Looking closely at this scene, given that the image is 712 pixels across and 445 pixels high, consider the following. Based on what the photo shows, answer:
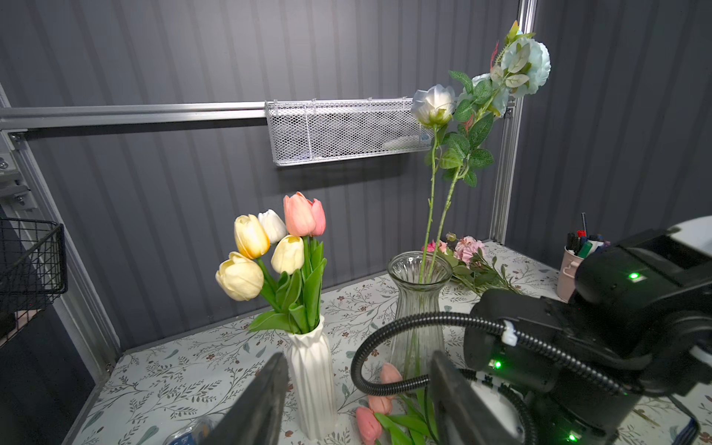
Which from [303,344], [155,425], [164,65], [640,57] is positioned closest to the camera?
[303,344]

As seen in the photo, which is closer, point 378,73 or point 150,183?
point 150,183

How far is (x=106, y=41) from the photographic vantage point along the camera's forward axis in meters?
0.422

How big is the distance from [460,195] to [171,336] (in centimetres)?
89.2

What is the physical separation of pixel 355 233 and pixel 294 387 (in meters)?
0.432

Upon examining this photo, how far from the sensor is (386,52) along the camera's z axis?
61.1cm

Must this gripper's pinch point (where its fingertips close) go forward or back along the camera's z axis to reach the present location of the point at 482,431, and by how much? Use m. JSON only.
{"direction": "back", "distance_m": 0.035}

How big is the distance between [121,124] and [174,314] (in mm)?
397

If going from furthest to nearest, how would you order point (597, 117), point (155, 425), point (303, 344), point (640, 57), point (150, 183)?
1. point (597, 117)
2. point (640, 57)
3. point (150, 183)
4. point (155, 425)
5. point (303, 344)

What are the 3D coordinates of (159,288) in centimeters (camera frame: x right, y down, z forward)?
(-44.4, 14.0, 56.3)

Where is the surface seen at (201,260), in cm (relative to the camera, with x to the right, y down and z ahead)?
(-35.9, 8.4, 58.1)

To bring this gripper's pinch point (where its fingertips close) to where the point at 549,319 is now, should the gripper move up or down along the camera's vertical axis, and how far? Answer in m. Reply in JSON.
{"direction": "down", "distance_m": 0.021}

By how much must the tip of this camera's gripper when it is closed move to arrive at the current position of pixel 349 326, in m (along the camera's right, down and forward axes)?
(-0.015, 0.178, 0.488)

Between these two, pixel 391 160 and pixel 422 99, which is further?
pixel 391 160

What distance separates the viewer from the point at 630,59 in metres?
0.565

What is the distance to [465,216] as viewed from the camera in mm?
876

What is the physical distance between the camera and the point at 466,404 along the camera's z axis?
68 mm

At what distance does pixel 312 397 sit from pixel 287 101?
529mm

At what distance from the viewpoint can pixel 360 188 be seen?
69.6cm

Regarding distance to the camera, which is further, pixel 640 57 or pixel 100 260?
pixel 640 57

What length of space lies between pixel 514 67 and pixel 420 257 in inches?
12.26

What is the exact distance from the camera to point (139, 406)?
43.7 cm

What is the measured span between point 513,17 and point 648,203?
0.581m

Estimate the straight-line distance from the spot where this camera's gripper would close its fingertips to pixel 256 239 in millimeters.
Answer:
205

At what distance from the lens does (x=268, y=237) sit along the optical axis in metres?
0.281

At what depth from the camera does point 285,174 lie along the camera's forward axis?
60.1cm

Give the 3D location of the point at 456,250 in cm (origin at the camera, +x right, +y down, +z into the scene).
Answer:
(30.2, 7.8, 74.8)
